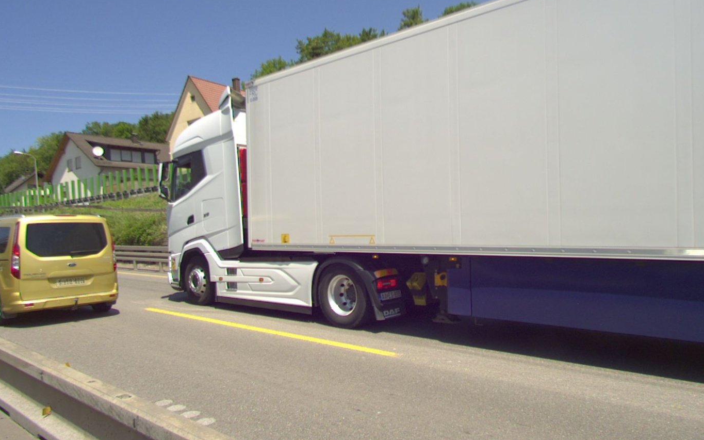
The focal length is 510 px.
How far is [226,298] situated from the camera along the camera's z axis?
9.59 metres

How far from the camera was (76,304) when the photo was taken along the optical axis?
7.29 meters

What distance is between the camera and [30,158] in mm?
52790

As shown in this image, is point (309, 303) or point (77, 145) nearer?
point (309, 303)

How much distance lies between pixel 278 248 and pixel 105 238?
2.65 meters

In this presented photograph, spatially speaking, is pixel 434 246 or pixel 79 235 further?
pixel 79 235

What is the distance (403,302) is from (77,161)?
60.6 meters

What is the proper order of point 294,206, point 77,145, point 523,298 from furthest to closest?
point 77,145
point 294,206
point 523,298

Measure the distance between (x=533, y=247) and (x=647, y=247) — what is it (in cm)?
110

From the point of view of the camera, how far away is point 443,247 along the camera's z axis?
6.32 meters

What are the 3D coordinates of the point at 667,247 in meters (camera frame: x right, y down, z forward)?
(2.91, 0.25, 4.67)

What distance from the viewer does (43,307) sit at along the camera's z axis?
7.10m

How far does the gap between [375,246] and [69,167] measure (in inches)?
2452

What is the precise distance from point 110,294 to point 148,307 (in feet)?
1.99

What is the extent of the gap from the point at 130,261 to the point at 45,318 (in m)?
1.32

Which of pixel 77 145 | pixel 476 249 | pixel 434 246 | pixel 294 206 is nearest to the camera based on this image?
pixel 476 249

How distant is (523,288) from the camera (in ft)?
25.0

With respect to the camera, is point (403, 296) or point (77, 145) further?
point (77, 145)

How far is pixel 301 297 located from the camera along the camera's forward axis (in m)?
8.10

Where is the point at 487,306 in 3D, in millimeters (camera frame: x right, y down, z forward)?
(1709, 1060, 6467)

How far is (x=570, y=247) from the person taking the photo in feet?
17.3

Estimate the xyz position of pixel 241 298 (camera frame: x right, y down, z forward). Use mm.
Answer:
(-1961, 1363, 9180)

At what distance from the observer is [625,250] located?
4927mm
